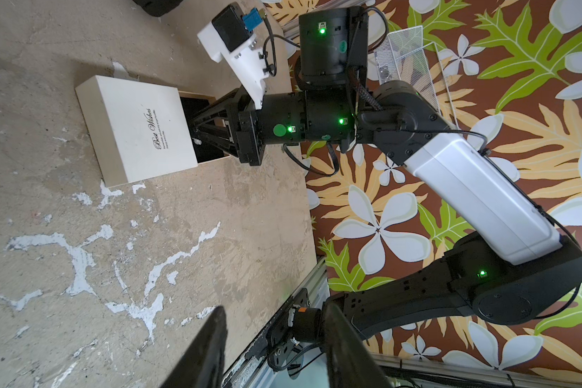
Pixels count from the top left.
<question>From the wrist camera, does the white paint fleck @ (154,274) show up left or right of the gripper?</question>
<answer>left</answer>
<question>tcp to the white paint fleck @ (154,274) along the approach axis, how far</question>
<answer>5.2 in</answer>
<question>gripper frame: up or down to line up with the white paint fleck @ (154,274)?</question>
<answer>down</answer>
